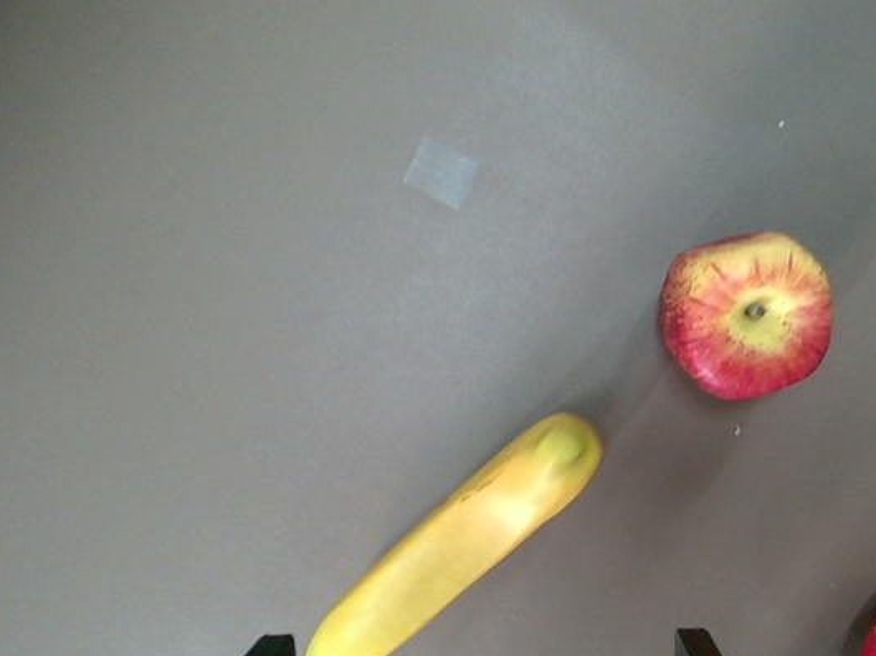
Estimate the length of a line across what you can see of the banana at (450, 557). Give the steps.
True span ≈ 3.6 cm
Opposite edges: (421, 522), (472, 583)
Span in pixels = √((472 - 421)² + (583 - 522)²) = 80 px
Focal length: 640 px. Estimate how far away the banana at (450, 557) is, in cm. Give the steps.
Distance from the camera = focal length · true span / span in pixels = 640 · 3.6 / 80 = 28.8 cm
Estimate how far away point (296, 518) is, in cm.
33.0
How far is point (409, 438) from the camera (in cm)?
32.3
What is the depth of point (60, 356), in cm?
32.2
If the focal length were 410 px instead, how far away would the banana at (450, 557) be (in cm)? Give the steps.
Distance from the camera = focal length · true span / span in pixels = 410 · 3.6 / 80 = 18.4 cm
